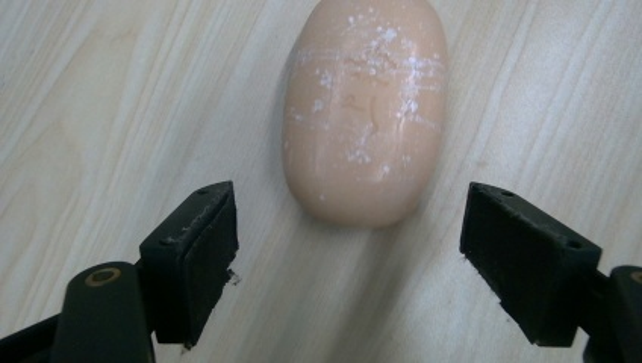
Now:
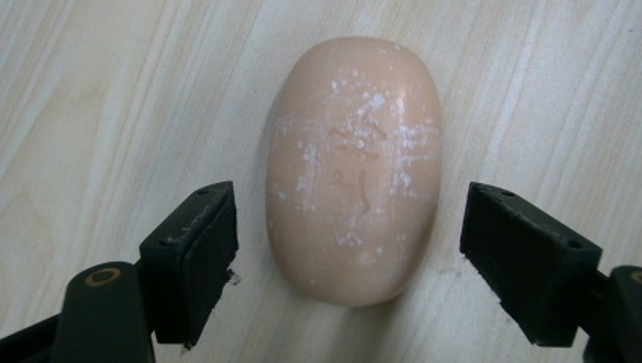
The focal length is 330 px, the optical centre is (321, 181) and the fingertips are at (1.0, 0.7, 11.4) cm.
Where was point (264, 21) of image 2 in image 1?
out of view
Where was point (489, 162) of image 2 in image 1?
[491, 110]
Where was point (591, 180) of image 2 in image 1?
[586, 130]
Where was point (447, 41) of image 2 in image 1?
out of view
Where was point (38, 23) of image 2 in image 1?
out of view
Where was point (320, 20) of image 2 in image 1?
out of view
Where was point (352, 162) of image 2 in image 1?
[364, 87]
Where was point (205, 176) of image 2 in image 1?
[225, 112]
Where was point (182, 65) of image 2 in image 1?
[210, 11]
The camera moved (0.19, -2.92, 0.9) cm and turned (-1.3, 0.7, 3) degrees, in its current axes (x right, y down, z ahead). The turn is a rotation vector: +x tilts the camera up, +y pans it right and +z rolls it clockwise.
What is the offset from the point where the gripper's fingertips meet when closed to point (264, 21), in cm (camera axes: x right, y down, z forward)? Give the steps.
Match in image 1: out of view, so can't triangulate
Depth by eye ≈ 13.4 cm
Right of the camera = (x − centre x) × depth / focal length = (264 − 321) × 13.4 / 330 = -2.3 cm
Down from the camera = (y − centre y) × depth / focal length = (21 − 181) × 13.4 / 330 = -6.5 cm
From the fingertips = (right, down, depth) − fingertips = (-2.3, -6.5, 13.4) − (1.0, 0.7, 11.4) = (-3.3, -7.2, 2.0) cm
If I closed now, would that point be between the fingertips? no
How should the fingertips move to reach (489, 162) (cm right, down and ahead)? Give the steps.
Match in image 1: (491, 110)
Lens distortion: small
Without the rotation = (491, 110) rotated by (1.3, -0.7, -3) degrees = (483, 94)
Parallax in y = 94 − 162 = -68 px
Pixels from centre = 94 − 181 = -87 px
Depth = (focal length × move down − pixels from centre × move ahead) / parallax = (330 × (-2.92) − (-87) × 0.9) / (-68) = (-963.6 − (-78.3)) / (-68) = -885.3 / (-68) = 13.0 cm
Right of the camera = (x − centre x) × depth / focal length = (489 − 321) × 13.0 / 330 = 6.6 cm
Down from the camera = (y − centre y) × depth / focal length = (162 − 181) × 13.0 / 330 = -0.7 cm
From the fingertips = (right, down, depth) − fingertips = (6.6, -0.7, 13.0) − (1.0, 0.7, 11.4) = (5.6, -1.4, 1.6) cm
If I closed now, would that point be between the fingertips? no
